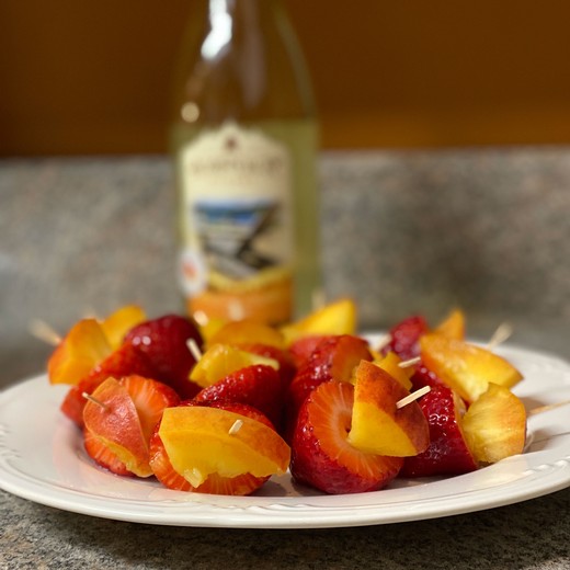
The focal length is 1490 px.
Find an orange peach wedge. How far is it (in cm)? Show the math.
Location: (220, 444)
Edges: (158, 432), (289, 456)
Apparent span = √((289 - 158)² + (456 - 432)²) = 133 px
Real span ≈ 4.3 cm
Depth = focal length · real span / apparent span = 1490 · 4.3 / 133 = 48.2 cm
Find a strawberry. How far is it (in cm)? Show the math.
Location: (213, 479)
Edges: (155, 474), (272, 426)
Apparent span = √((272 - 155)² + (474 - 426)²) = 126 px
Real span ≈ 4.1 cm
Depth = focal length · real span / apparent span = 1490 · 4.1 / 126 = 48.5 cm
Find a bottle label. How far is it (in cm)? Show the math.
Location: (237, 224)
Edges: (230, 123), (241, 316)
Apparent span = √((241 - 230)² + (316 - 123)²) = 193 px
Real span ≈ 10.3 cm
Depth = focal length · real span / apparent span = 1490 · 10.3 / 193 = 79.5 cm
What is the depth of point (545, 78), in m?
0.845
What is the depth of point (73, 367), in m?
0.570
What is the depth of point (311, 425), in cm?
49.0
